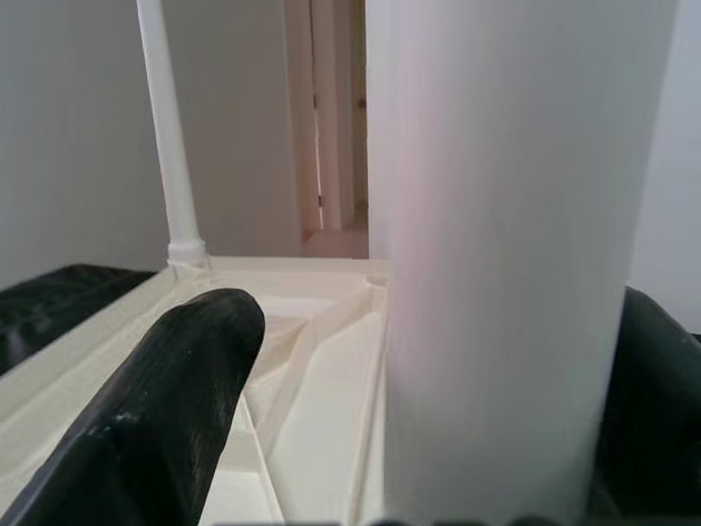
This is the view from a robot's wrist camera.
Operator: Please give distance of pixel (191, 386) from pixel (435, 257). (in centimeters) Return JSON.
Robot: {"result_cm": 4.0}
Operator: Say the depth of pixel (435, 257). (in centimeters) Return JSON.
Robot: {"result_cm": 6.1}
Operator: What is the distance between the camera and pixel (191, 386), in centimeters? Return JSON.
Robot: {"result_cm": 6.7}
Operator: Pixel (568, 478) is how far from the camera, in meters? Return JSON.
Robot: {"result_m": 0.067}
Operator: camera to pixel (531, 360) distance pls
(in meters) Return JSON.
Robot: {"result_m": 0.060}
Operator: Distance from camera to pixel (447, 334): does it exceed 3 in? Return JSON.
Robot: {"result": false}
